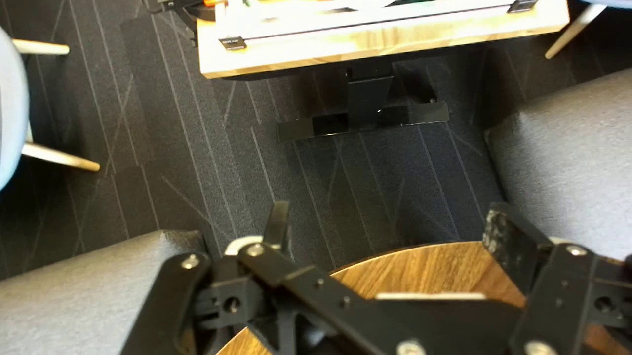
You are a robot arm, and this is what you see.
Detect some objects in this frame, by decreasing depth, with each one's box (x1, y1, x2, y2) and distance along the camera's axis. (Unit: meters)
light blue chair: [0, 29, 100, 190], 1.073 m
gray upholstered ottoman: [0, 231, 204, 355], 1.070 m
gray upholstered ottoman: [487, 69, 632, 258], 1.024 m

